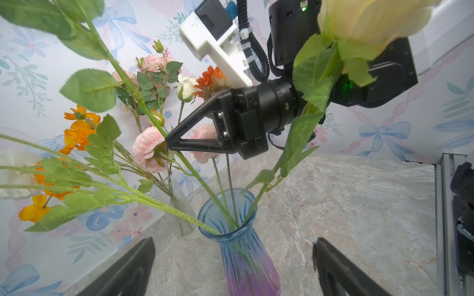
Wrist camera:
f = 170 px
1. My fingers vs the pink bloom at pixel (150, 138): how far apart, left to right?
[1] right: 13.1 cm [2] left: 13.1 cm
[2] left: 13.1 cm
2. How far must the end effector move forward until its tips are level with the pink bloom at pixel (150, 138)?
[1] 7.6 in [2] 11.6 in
[1] 7.6 in
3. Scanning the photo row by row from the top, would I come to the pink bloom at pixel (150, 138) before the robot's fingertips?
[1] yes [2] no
[1] yes
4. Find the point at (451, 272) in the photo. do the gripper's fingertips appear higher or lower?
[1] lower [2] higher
[2] higher
